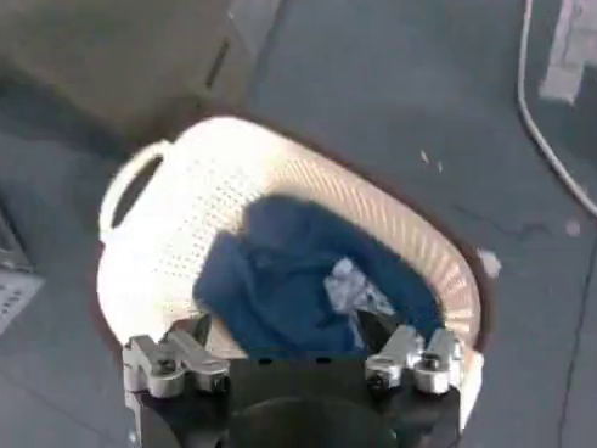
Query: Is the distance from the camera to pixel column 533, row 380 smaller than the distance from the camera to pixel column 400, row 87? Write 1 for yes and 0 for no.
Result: 1
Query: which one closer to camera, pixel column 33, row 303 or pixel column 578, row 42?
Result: The closer one is pixel column 578, row 42.
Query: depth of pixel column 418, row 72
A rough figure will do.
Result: 66cm or so.
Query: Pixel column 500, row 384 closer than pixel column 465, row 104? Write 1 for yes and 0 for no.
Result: 1
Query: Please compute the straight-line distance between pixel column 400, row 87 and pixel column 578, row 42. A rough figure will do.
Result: It's about 25cm.
